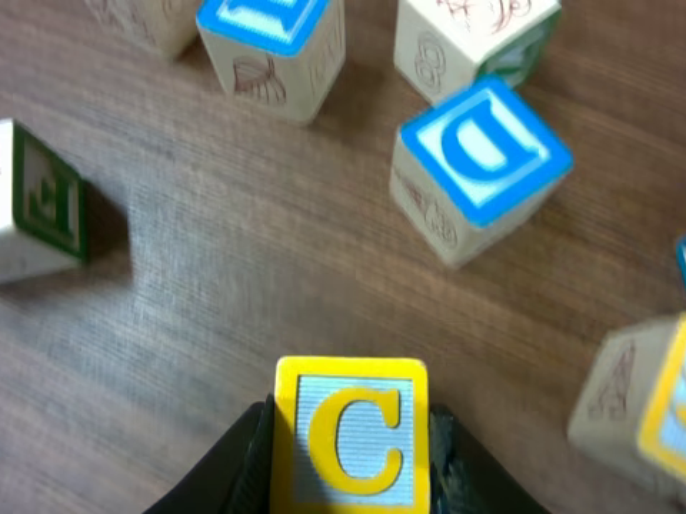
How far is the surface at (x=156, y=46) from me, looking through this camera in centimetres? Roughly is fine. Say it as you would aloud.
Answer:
Fifteen centimetres
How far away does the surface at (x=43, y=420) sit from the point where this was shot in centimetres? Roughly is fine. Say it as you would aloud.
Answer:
Twelve centimetres
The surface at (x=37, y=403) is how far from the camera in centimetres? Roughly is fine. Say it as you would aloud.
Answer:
Twelve centimetres
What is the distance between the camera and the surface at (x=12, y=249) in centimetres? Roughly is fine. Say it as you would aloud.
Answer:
Eleven centimetres
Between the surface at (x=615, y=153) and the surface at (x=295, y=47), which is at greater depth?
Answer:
The surface at (x=615, y=153)
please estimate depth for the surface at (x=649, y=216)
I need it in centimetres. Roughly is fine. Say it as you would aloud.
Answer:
Thirteen centimetres
